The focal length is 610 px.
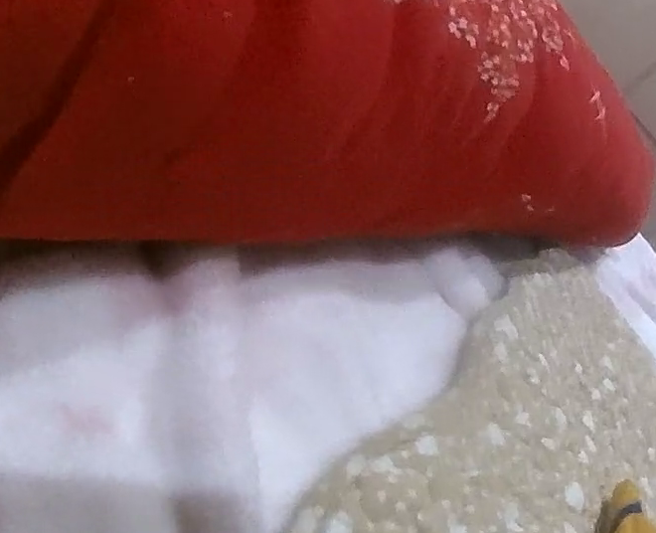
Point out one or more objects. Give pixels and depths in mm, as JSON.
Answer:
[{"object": "big red duvet", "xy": [59, 11], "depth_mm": 101}]

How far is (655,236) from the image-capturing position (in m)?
1.931

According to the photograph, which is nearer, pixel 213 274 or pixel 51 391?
pixel 51 391

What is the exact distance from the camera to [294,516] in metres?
0.161

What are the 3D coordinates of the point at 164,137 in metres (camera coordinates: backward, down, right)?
(-0.143, -0.032, -0.039)

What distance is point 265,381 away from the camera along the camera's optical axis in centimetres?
19.8

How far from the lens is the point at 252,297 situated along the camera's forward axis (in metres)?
0.223

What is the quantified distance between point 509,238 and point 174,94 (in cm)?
37.4

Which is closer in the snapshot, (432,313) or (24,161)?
(24,161)

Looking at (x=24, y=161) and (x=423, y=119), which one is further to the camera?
(x=423, y=119)

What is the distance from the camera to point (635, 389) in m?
0.442

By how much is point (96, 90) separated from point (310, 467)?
0.413ft

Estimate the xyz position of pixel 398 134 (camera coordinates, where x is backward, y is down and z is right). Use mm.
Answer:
(-207, -46, 23)

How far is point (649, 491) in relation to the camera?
378mm

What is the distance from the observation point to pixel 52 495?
4.97 inches

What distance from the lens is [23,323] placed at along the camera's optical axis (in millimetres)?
153

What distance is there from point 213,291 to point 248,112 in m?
0.065

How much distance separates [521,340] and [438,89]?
16.7cm
